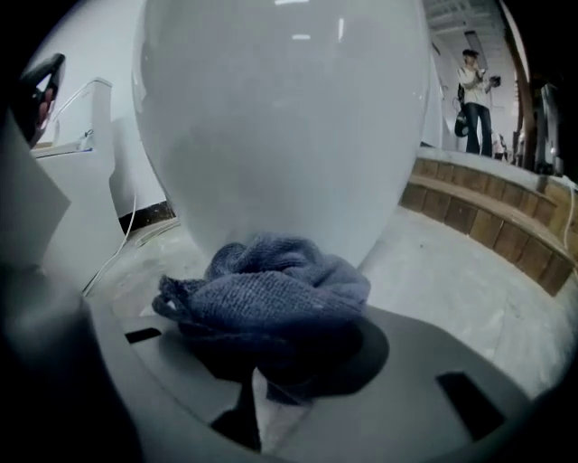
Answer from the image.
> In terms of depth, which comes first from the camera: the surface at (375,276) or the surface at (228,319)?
surface at (228,319)
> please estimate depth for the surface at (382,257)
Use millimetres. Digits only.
227
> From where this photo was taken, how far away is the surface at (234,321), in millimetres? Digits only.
75
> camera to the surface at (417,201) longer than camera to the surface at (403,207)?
no
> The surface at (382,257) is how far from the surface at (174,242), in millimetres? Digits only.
561
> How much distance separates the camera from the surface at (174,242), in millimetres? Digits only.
352
